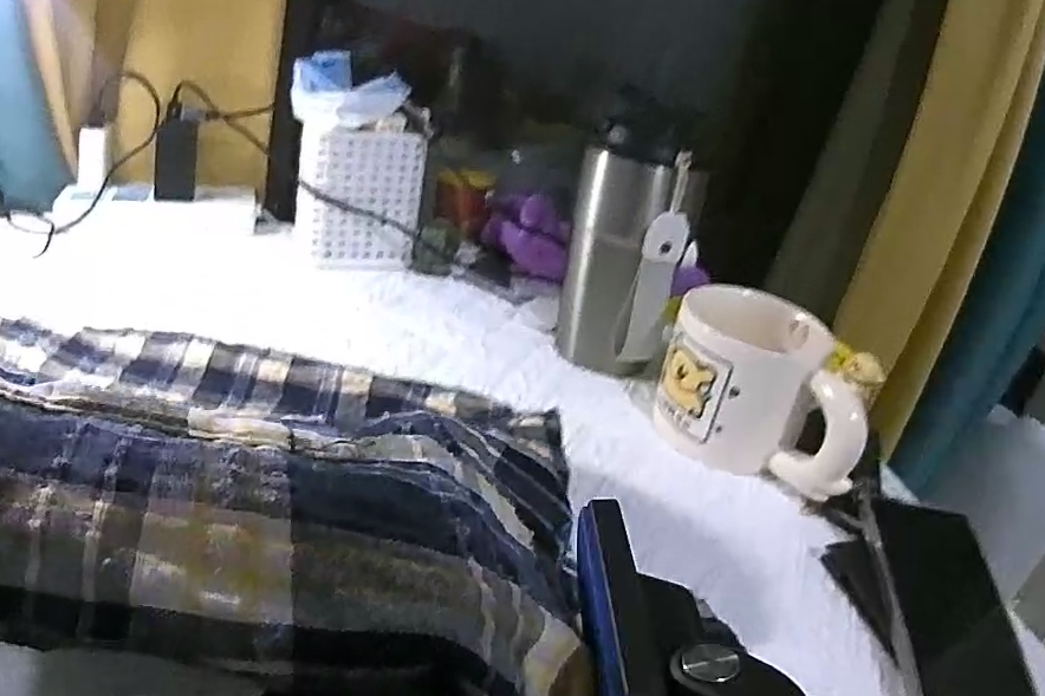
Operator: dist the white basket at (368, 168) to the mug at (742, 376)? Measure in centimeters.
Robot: About 32.6 centimeters.
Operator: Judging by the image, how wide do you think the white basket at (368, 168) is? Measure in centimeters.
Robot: About 10.0 centimeters.
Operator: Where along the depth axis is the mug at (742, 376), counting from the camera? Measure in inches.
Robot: About 15.4 inches.
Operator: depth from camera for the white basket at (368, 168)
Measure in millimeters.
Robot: About 545 millimeters.
